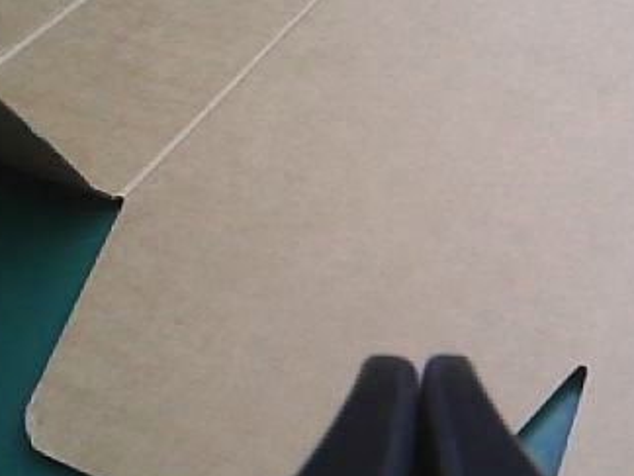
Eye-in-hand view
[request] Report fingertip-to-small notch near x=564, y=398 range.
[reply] 200 millimetres
